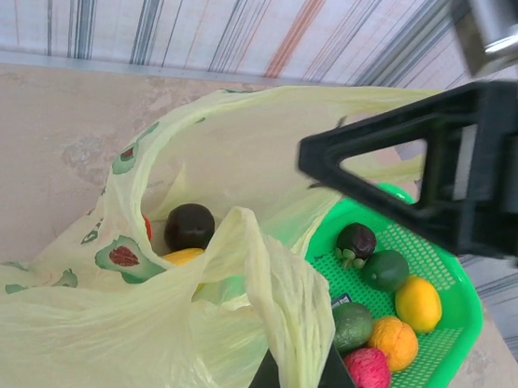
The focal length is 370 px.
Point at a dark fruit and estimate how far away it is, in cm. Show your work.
Location: (189, 228)
Endpoints: (165, 228), (214, 224)
Size in pixels = sqrt((214 - 165)**2 + (228 - 224)**2) = 49 px
Physical size ~ 5.7 cm
Distance from the camera = focal length * physical size / size in pixels = 370 * 5.7 / 49 = 43.0 cm
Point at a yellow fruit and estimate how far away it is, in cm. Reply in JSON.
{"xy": [393, 337], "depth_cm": 47.9}
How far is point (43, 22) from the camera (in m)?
0.472
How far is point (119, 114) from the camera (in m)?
0.503
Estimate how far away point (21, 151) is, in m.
0.412
